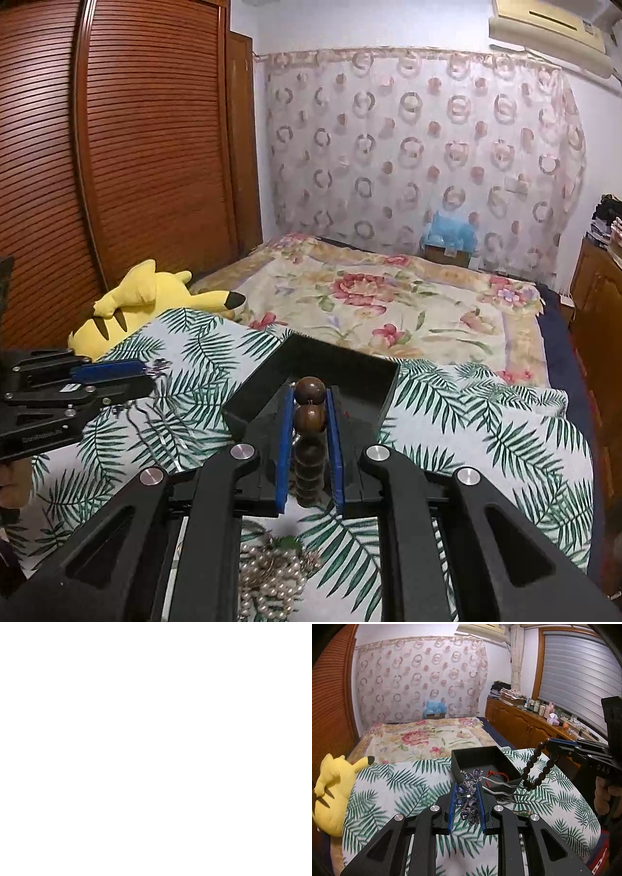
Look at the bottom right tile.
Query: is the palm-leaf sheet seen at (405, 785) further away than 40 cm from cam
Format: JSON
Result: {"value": false}
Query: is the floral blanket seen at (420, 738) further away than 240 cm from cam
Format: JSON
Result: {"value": false}
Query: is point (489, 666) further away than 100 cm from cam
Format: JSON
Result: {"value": true}
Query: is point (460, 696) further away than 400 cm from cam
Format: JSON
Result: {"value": false}
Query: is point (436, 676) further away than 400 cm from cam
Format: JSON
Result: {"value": false}
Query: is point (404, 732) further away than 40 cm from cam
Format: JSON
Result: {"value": true}
